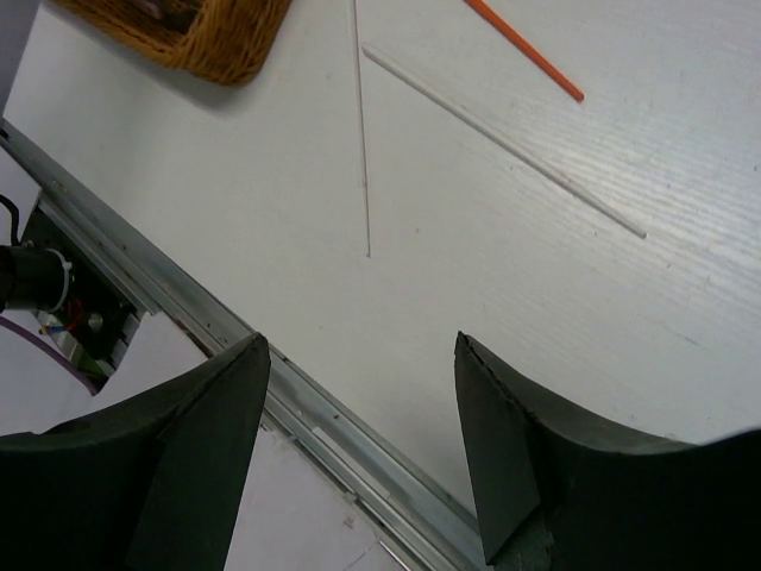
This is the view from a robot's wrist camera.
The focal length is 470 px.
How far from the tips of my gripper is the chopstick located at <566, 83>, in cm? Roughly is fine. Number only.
22
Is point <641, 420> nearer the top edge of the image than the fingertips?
no
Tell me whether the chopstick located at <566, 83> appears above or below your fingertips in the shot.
above
